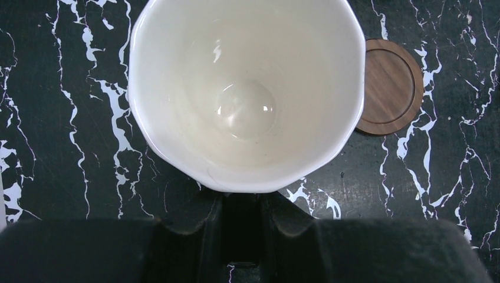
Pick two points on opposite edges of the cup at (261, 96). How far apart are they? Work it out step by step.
Physical size ~ 8.2 cm
Opposite edges: (128, 96), (362, 96)
Size in the image = 362 - 128 = 234 px
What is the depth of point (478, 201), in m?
0.250
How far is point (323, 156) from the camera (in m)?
0.085
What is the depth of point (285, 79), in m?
0.113
